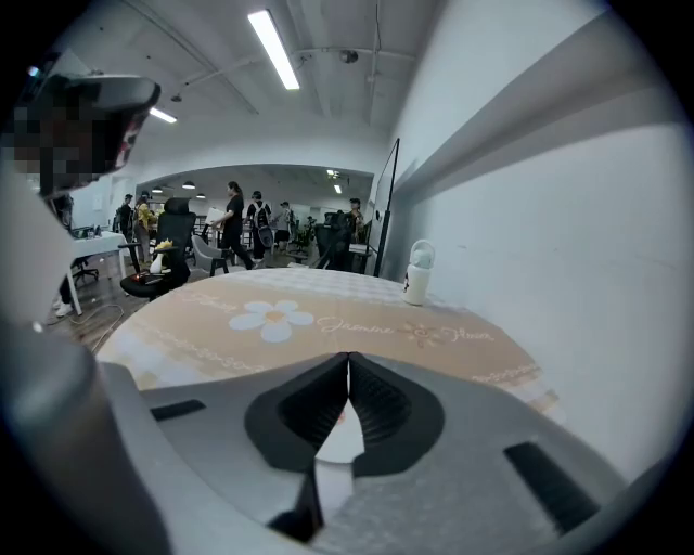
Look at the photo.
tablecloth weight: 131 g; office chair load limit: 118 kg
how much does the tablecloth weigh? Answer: the tablecloth weighs 131 g.
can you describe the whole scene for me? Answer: it's a wide fisheye view from a gripper facing a table covered with a beige cloth that has white flowers and checks on it. a pale bottle stands on the table near a plain wall on the right. behind it is an office-like room with black chairs, several people standing or walking around, and long lights on the ceiling.
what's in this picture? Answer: a gripper in front of a table with a flowery beige tablecloth and a pale bottle on it, with people and office chairs in the room behind.
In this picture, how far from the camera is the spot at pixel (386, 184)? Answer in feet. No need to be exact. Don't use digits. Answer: Four feet
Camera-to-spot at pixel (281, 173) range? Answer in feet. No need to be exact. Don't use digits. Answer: Fourteen feet
